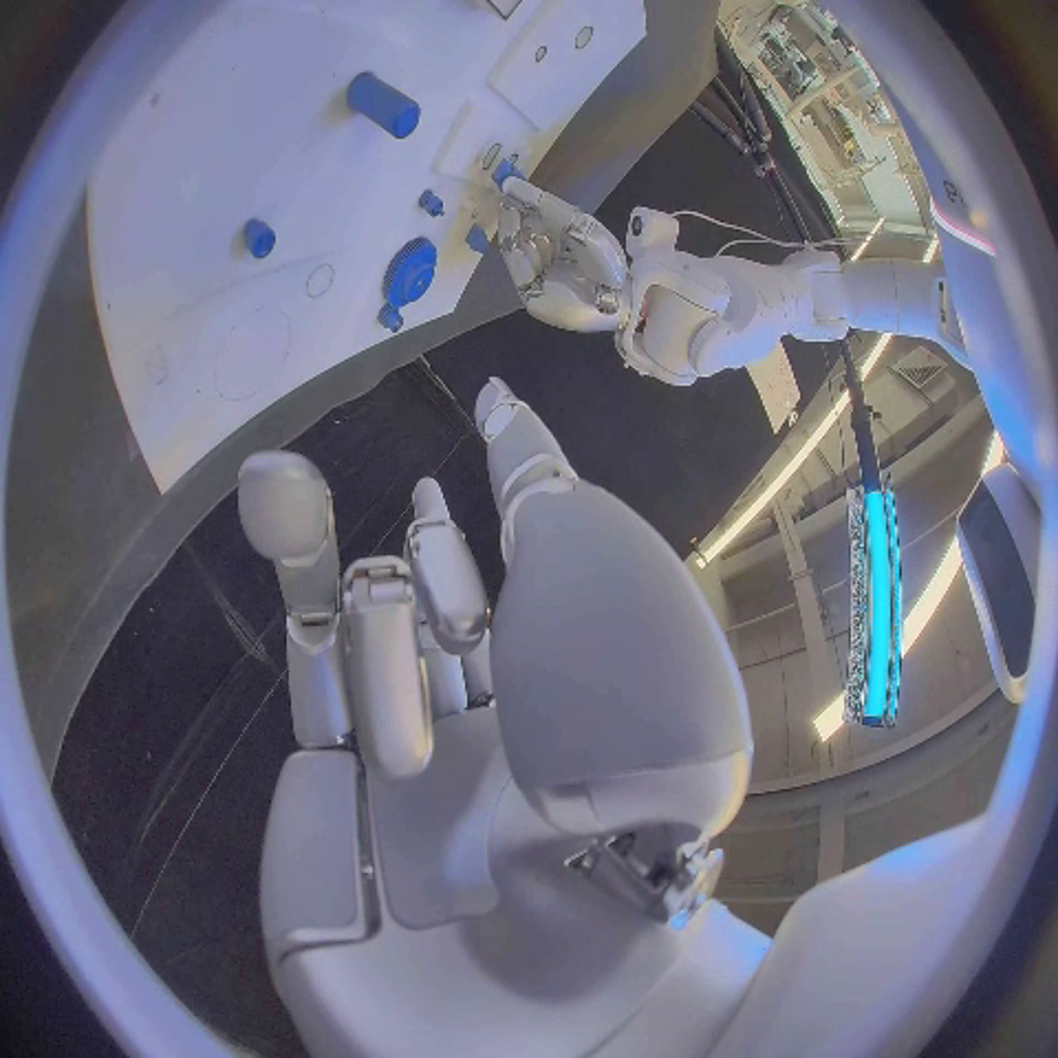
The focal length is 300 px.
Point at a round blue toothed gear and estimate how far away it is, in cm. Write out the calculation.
Position in the image: (413, 265)
Edges: (394, 304), (427, 239)
Size in the image = √((427 - 394)² + (304 - 239)²) = 73 px
Real size ≈ 5.7 cm
Distance = focal length · real size / size in the image = 300 · 5.7 / 73 = 23.4 cm
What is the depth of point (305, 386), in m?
0.219
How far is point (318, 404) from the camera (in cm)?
26.0
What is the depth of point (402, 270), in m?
0.210
